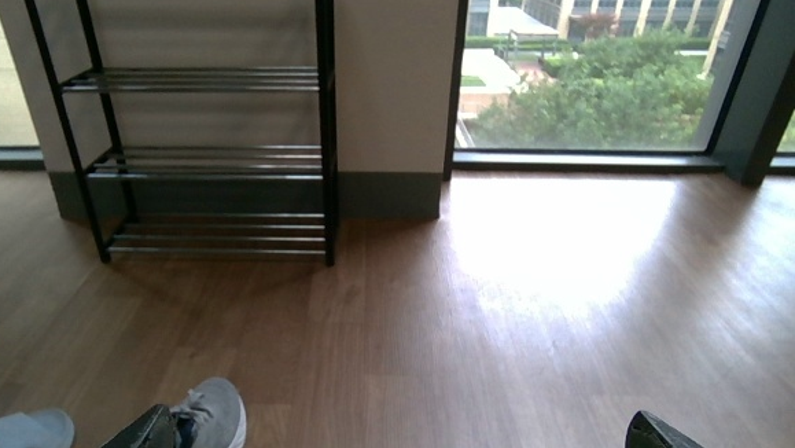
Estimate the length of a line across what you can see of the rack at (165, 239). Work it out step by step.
Actual span ≈ 52.9 cm
Edges: (58, 115), (335, 115)
Span in pixels = 335 - 58 = 277 px
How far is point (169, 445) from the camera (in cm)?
9.7
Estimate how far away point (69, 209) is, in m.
1.346
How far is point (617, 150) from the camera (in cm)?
167.9
